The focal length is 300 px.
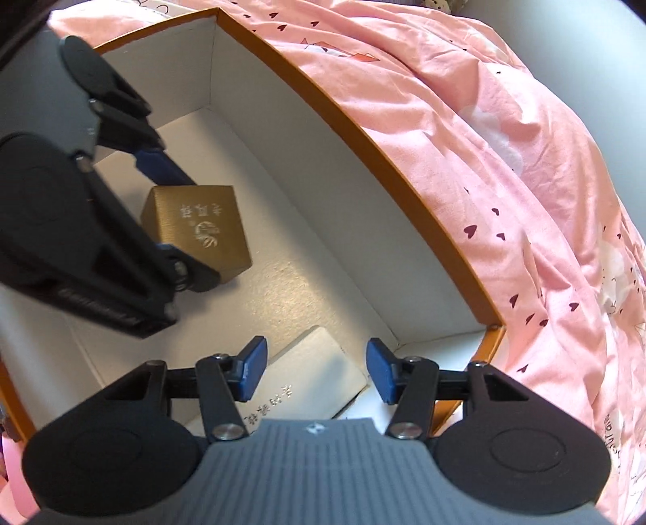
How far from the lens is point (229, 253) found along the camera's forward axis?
0.175m

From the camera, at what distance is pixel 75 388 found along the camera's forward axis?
5.69 inches

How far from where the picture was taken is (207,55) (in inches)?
7.60

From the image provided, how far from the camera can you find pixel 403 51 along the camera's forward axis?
1.208ft

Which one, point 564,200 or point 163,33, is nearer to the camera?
point 163,33

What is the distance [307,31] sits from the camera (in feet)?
1.111

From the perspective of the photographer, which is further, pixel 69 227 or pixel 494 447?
pixel 69 227

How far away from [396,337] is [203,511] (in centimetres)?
21.8

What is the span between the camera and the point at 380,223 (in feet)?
0.579

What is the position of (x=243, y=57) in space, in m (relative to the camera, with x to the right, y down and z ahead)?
(-0.054, -0.154, 0.172)

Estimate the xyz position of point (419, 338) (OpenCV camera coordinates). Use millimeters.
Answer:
(73, 48, 209)

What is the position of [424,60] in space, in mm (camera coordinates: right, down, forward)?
(168, -336, 372)

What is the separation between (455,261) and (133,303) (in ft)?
0.481

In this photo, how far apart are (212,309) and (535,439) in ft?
0.668

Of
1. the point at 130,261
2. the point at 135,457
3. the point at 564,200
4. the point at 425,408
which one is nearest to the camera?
the point at 135,457

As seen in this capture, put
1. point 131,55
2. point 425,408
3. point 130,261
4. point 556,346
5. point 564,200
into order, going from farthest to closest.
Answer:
point 564,200
point 556,346
point 131,55
point 130,261
point 425,408

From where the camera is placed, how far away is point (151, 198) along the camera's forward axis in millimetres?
159

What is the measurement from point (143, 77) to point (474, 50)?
2.346 ft

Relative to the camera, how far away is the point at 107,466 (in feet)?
0.121

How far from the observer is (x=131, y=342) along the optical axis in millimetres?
180

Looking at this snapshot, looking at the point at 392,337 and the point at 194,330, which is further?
the point at 392,337

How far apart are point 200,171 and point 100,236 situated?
17.6 cm

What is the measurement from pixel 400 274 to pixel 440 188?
4.10 inches
